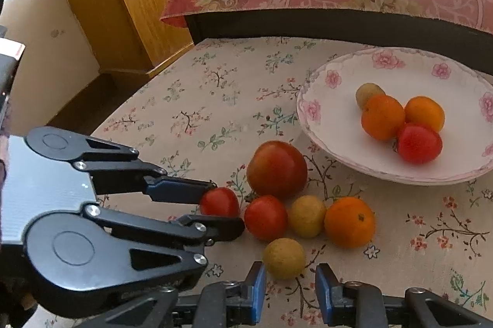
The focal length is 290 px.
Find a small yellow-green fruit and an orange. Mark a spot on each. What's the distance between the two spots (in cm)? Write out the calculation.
Small yellow-green fruit: pixel (284, 254), depth ≈ 17.1 cm
Orange: pixel (349, 219), depth ≈ 17.0 cm
Offset across the image ≈ 4.4 cm
Depth offset = 17.1 - 17.0 = 0.1 cm
Total distance = √(offset across the image² + depth offset²) = √(4.4² + 0.1²) = 4.4 cm
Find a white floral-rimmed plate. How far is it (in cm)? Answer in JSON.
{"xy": [476, 133], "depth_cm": 20.3}
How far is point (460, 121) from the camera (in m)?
0.22
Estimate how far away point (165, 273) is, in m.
0.11
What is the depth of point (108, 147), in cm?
17.0
